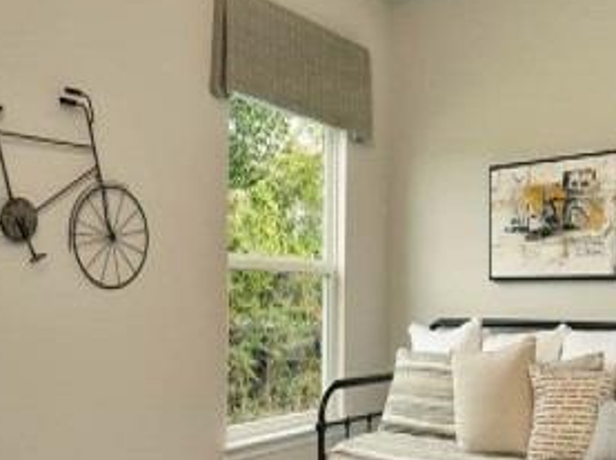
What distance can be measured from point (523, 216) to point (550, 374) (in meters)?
0.87

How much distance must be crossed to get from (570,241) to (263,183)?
1345 millimetres

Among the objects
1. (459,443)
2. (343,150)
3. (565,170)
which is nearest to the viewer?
(459,443)

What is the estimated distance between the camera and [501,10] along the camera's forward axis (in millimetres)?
3135

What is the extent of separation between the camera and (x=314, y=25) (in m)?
3.15

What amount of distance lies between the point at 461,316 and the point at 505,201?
59 centimetres

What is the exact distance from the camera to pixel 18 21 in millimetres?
2278

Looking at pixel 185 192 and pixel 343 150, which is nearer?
pixel 185 192

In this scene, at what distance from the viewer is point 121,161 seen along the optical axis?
2.48 meters

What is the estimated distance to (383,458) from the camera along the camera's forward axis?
232 cm

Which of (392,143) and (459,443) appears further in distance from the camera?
(392,143)

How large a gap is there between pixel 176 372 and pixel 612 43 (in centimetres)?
219

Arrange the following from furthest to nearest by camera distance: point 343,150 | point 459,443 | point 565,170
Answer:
point 343,150
point 565,170
point 459,443

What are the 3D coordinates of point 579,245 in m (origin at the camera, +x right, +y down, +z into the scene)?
(1.16, 0.06, 2.71)

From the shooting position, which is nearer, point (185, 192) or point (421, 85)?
point (185, 192)

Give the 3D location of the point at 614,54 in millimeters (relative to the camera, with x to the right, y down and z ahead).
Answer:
(1285, -733, 2716)

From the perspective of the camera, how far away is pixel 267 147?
120 inches

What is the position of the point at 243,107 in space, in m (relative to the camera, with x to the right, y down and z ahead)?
(-0.24, -0.50, 2.98)

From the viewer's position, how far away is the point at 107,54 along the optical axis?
2476mm

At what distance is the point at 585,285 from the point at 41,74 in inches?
83.7

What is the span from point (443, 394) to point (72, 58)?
1.74 m

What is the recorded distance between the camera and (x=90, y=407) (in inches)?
91.7

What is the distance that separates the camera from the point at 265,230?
3.01m
